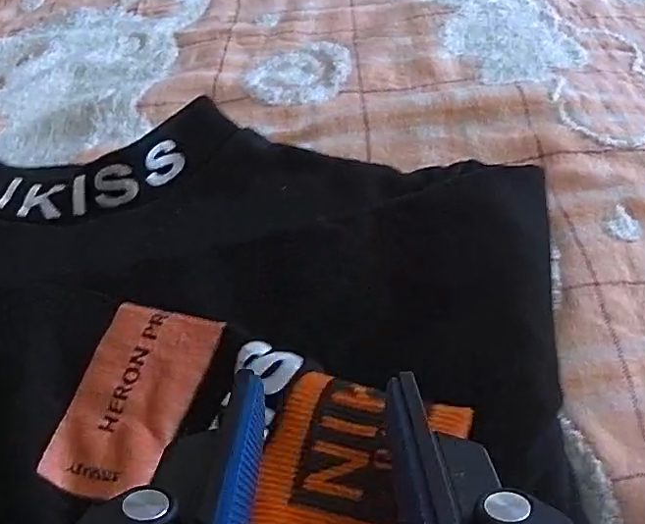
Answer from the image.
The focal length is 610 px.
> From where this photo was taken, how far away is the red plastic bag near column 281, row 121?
The camera can't see the red plastic bag from here.
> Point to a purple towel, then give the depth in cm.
There isn't a purple towel in this view.
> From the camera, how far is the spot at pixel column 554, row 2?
37.5 centimetres, roughly.
